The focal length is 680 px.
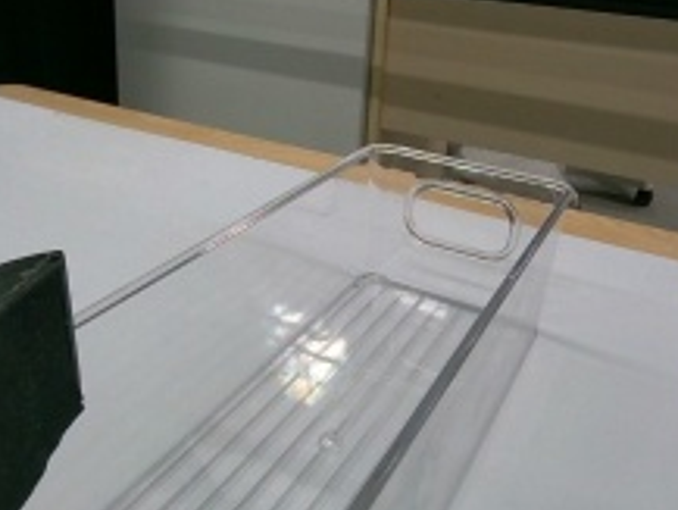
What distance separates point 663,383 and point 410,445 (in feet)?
0.617

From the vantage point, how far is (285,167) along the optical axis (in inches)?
19.77

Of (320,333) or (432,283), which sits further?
(432,283)

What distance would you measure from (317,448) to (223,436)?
34 millimetres

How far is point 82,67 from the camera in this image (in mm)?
1551

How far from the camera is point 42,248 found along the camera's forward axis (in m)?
0.369

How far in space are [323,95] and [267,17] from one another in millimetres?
225

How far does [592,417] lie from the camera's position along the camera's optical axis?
269mm

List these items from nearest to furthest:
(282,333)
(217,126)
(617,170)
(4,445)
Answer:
1. (4,445)
2. (282,333)
3. (617,170)
4. (217,126)

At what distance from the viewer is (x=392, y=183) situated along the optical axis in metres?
0.328

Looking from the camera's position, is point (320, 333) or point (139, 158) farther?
point (139, 158)

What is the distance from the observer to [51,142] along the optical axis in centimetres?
52.6

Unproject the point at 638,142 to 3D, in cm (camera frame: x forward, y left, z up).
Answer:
(135.0, -59.6, 22.5)

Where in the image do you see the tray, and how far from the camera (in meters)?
(463, 192), 0.312 meters

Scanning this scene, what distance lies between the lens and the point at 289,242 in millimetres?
280

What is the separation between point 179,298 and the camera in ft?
0.730

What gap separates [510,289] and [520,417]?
77 mm

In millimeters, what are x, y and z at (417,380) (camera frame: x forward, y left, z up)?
(283, -32, -51)
